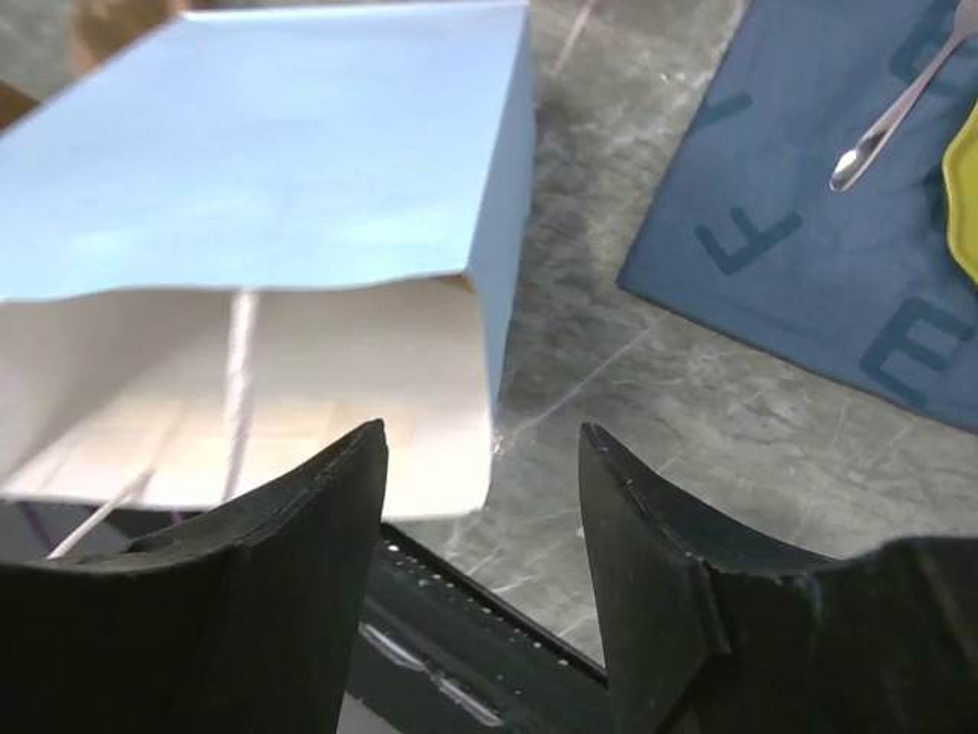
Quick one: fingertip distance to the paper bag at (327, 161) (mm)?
113 mm
